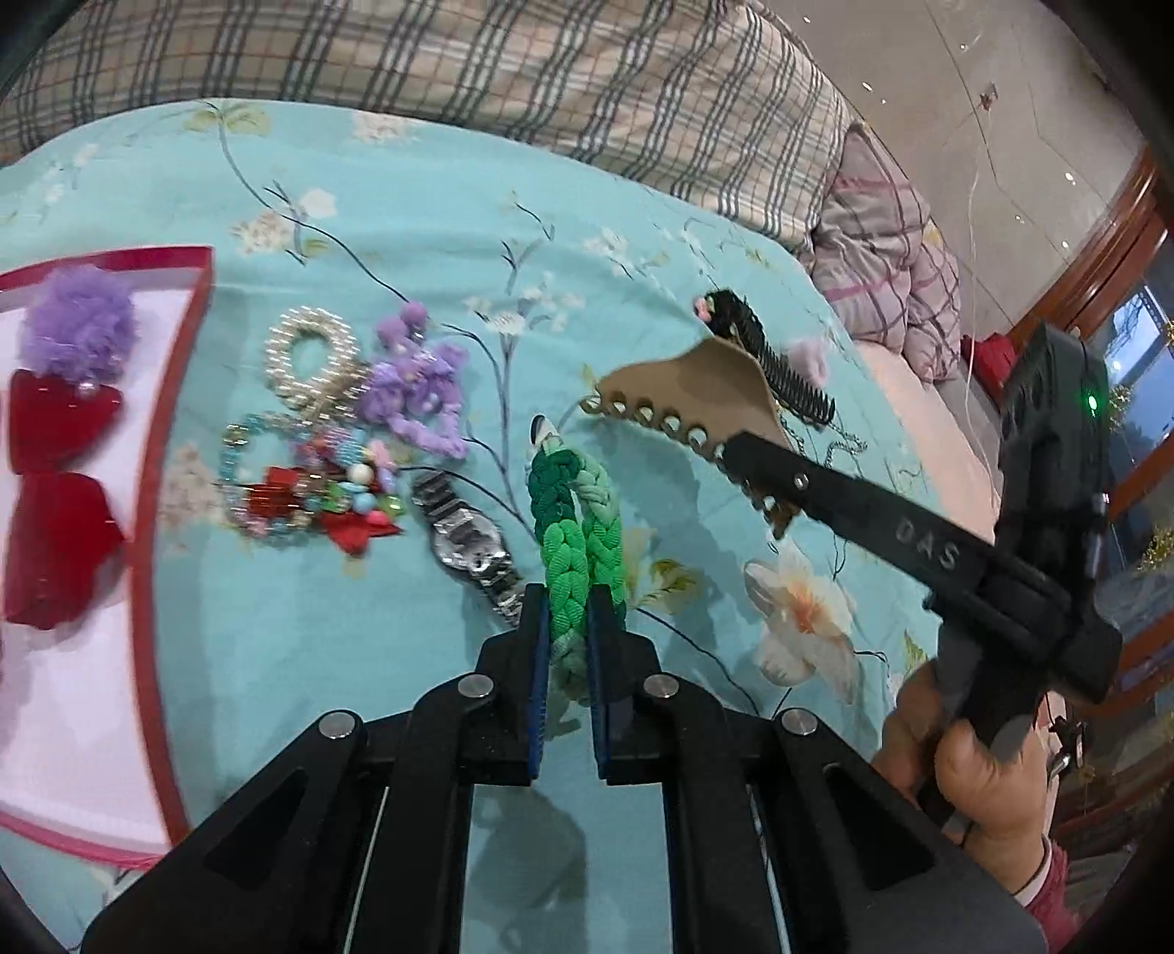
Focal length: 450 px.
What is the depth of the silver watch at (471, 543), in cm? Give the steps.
Physical span ≈ 3.0 cm
Endpoints: (445, 570), (493, 522)
Span in the image = sqrt((493 - 445)^2 + (570 - 522)^2) = 68 px
Distance = focal length * physical span / span in the image = 450 * 3.0 / 68 = 19.9 cm
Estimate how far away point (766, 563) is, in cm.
24.3
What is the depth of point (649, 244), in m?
0.36
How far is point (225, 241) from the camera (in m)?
0.20
